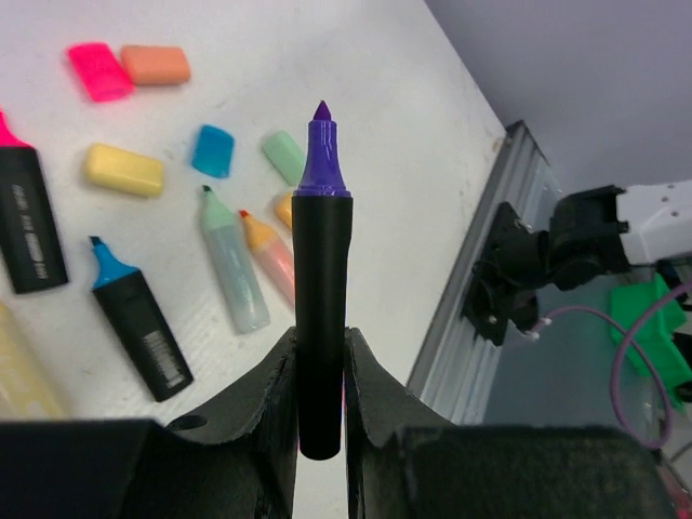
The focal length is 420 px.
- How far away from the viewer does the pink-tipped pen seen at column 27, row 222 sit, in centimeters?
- I'd estimate 20.8 cm.
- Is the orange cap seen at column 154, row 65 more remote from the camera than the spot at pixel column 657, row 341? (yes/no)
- No
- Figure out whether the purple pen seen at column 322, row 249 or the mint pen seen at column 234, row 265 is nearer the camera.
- Closer: the purple pen
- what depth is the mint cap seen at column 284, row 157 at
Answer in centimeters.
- It's 32.7 cm away.
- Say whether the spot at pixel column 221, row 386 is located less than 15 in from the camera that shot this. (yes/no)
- Yes
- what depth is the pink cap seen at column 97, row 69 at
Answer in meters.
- About 0.248 m from the camera.
